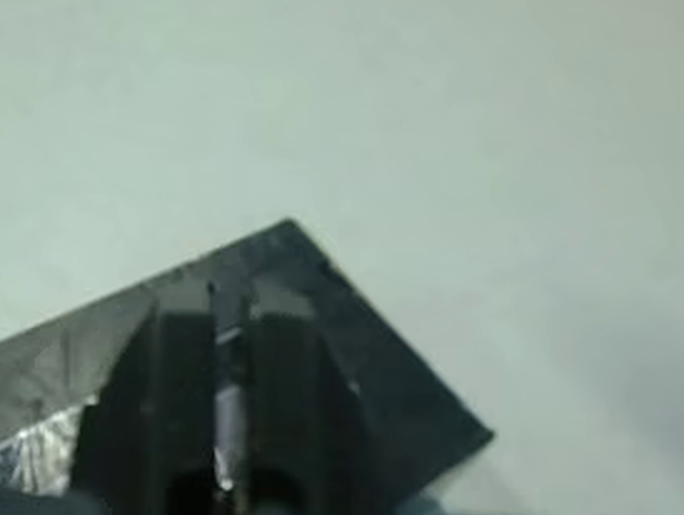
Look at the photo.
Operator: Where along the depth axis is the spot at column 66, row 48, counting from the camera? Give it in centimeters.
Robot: Close to 18.8 cm.
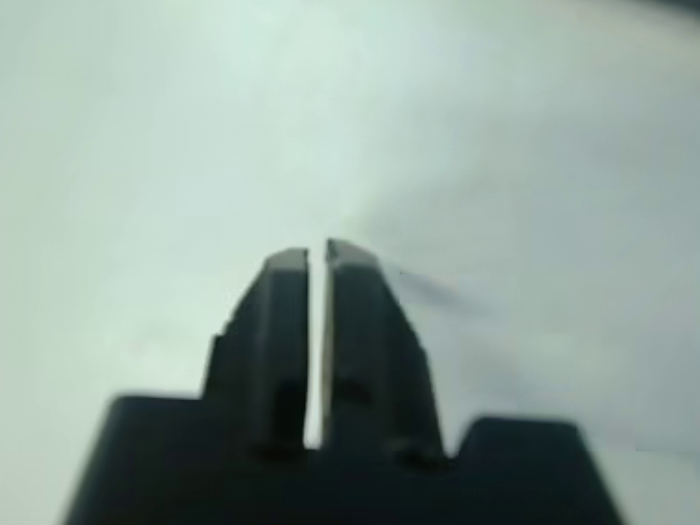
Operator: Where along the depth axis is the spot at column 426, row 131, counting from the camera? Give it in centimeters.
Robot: Close to 13.4 cm.
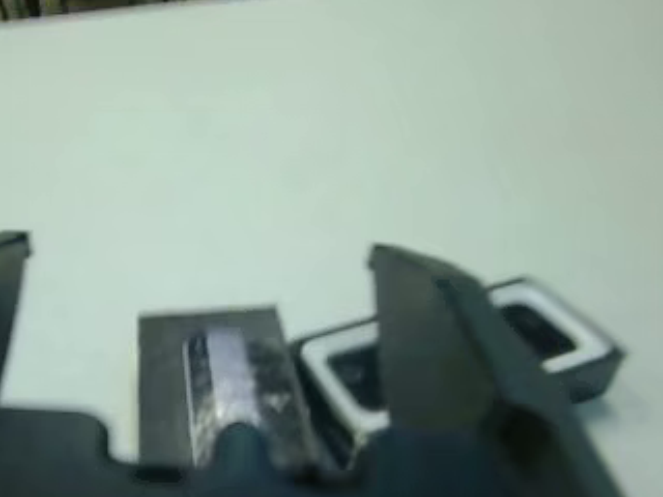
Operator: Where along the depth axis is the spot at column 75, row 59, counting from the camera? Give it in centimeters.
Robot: Close to 52.6 cm.
